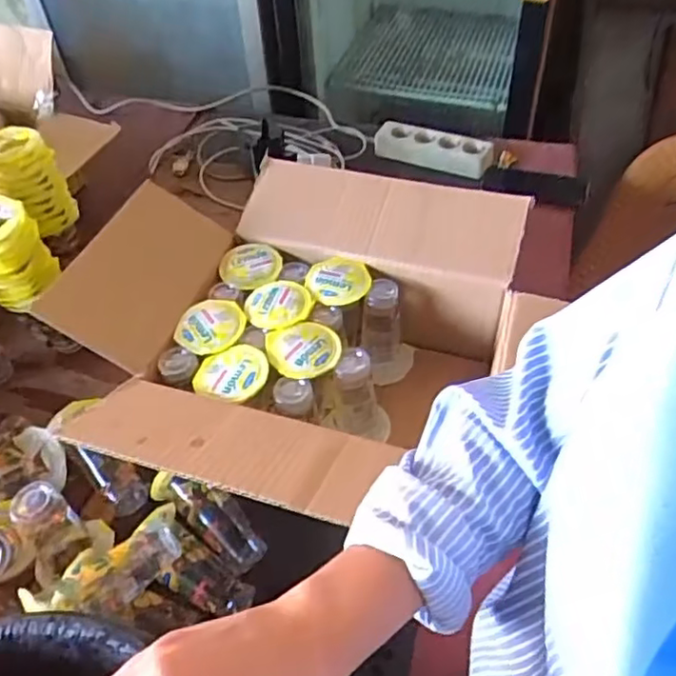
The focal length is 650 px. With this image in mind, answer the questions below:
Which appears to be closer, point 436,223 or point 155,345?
point 155,345

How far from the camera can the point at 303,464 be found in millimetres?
532

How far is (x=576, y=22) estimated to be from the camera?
1.446m

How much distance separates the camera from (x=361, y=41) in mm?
1701

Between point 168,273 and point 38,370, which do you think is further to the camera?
point 38,370

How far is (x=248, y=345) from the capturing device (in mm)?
669

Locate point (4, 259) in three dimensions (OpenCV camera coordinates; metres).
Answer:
(-0.343, -0.081, 0.663)

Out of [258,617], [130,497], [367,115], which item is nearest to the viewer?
[258,617]

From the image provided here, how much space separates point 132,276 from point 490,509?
1.594ft

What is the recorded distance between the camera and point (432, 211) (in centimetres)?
77.9

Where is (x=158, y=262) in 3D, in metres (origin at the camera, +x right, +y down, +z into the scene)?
(-0.200, -0.084, 0.720)

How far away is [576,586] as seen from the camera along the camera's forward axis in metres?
0.316

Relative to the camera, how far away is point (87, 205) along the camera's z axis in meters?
1.095

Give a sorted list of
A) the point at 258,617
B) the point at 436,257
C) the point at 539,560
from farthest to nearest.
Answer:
1. the point at 436,257
2. the point at 539,560
3. the point at 258,617

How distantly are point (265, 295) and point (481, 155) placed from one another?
0.571 metres

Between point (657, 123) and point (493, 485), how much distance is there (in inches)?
58.95

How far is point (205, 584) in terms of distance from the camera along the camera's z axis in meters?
0.585

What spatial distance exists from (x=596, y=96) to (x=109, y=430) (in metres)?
1.492

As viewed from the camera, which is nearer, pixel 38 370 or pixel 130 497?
pixel 130 497

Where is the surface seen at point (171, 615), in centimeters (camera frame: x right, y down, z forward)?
(-14.8, 24.7, 57.5)

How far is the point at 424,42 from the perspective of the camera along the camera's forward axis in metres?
1.675

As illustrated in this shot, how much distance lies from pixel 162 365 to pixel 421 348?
31.9cm

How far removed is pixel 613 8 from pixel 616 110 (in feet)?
0.771
